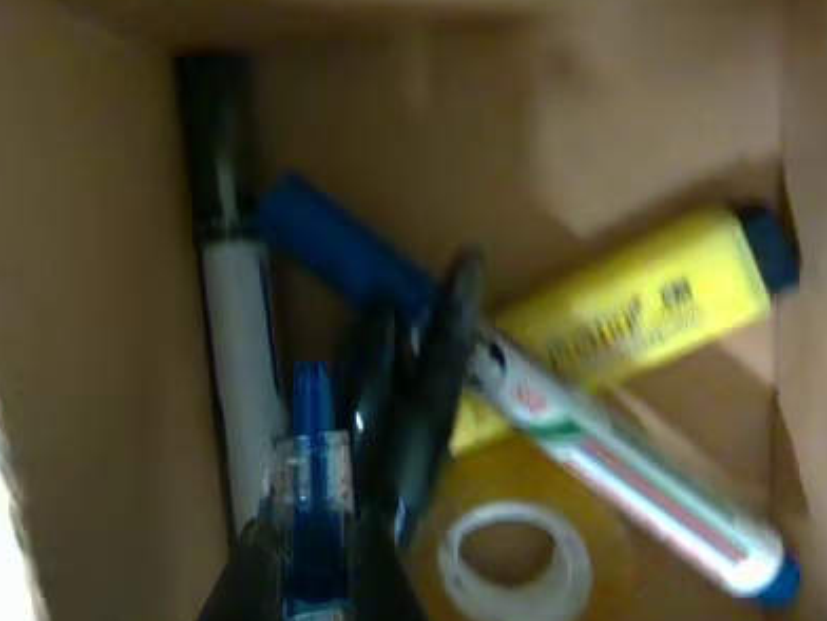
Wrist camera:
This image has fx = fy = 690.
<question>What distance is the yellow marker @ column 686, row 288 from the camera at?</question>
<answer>5.5 in</answer>
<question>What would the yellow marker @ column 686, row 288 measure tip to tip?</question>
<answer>2.2 in</answer>
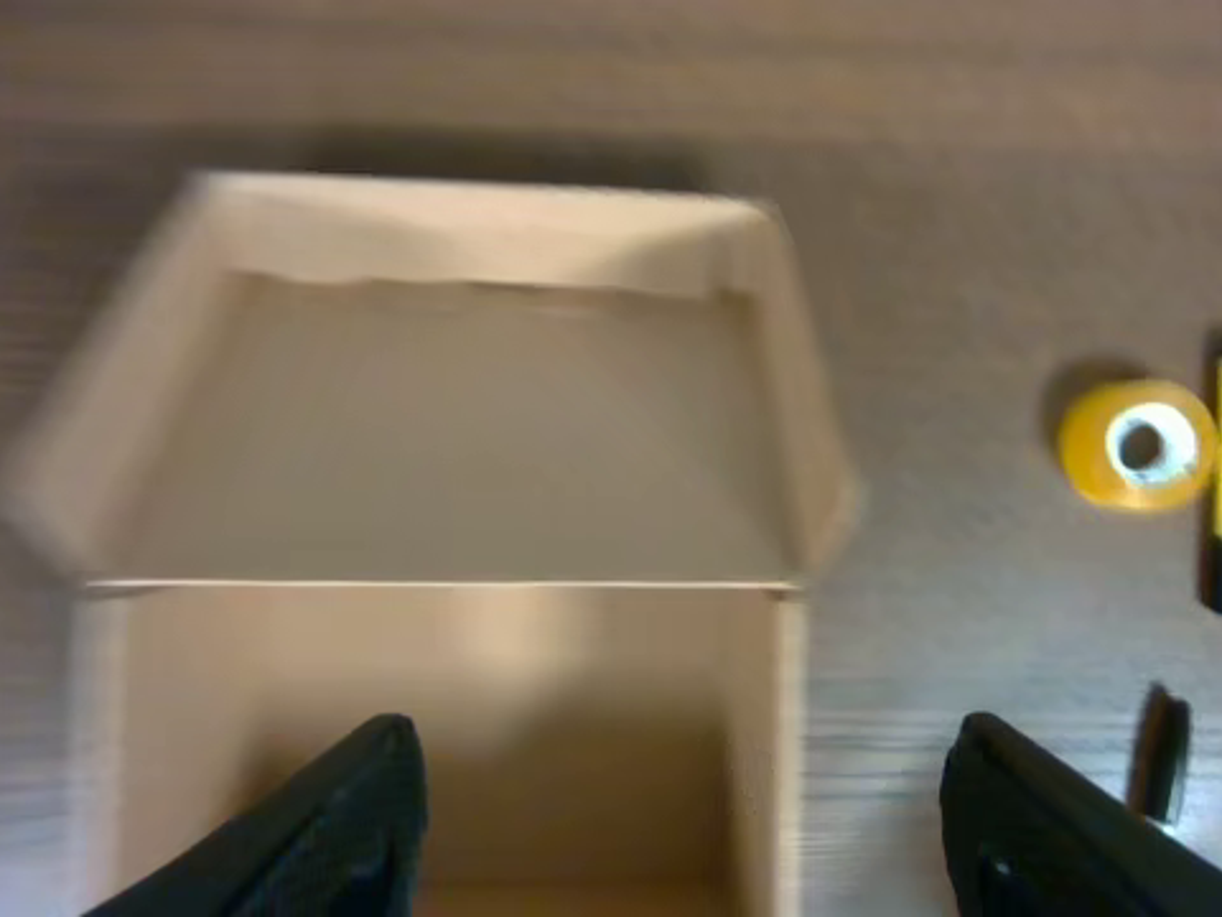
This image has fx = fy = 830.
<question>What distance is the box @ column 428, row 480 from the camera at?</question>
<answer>9.8 in</answer>
